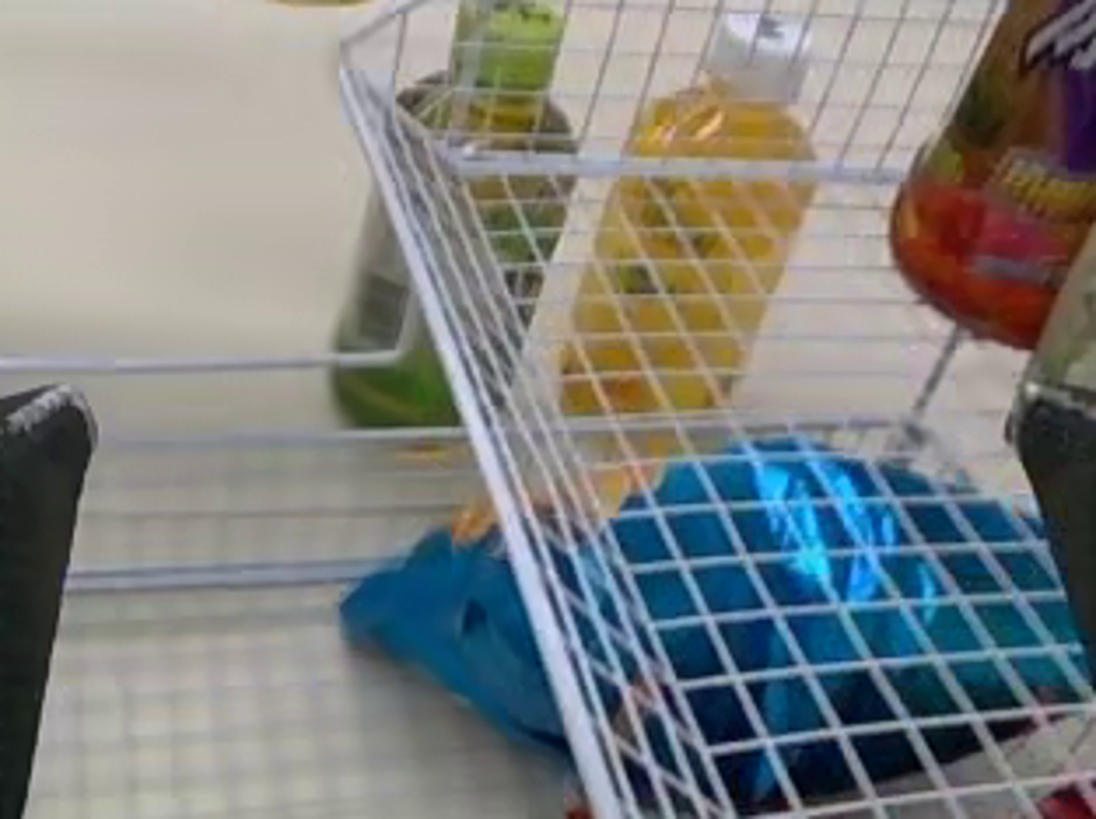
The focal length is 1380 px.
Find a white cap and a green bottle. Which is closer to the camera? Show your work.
White cap: at (758, 50), depth: about 42.2 cm
Green bottle: at (488, 103), depth: about 38.1 cm
Comparison: 38.1 < 42.2
Closer: green bottle
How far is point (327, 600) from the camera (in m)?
0.439
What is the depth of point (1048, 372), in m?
0.276
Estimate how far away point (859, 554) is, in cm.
33.7
